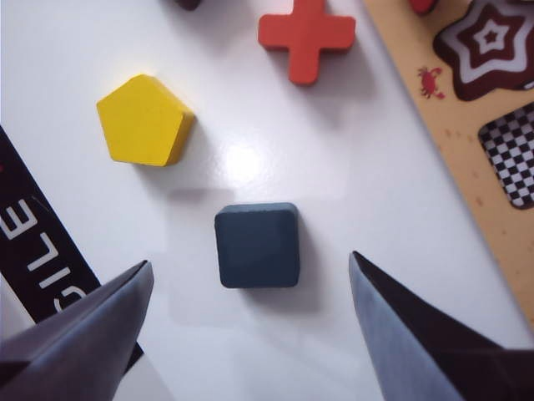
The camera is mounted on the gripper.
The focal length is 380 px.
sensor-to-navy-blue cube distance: 6.6 inches.
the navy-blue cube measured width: 1.4 inches.
